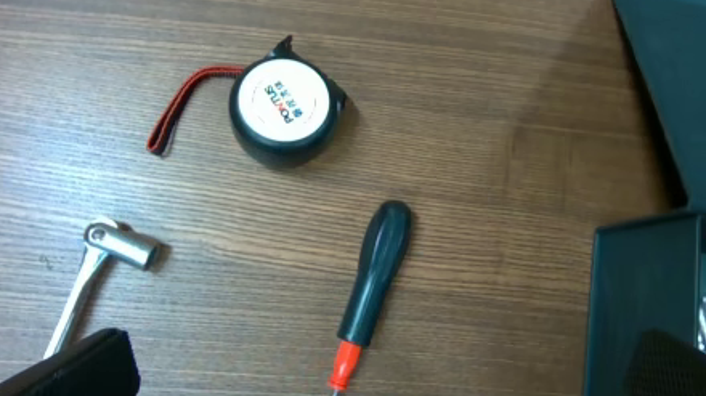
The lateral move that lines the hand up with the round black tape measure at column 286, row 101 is 4.9 centimetres to the left.
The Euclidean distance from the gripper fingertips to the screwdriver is 17.3 centimetres.
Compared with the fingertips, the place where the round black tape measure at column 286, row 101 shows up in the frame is higher.
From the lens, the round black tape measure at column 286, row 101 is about 25.6 centimetres away.
